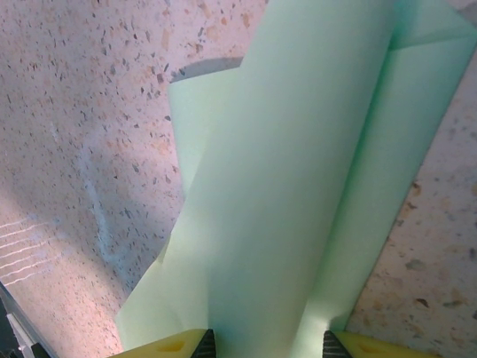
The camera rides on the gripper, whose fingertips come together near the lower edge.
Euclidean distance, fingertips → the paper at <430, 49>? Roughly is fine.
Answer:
8 cm.
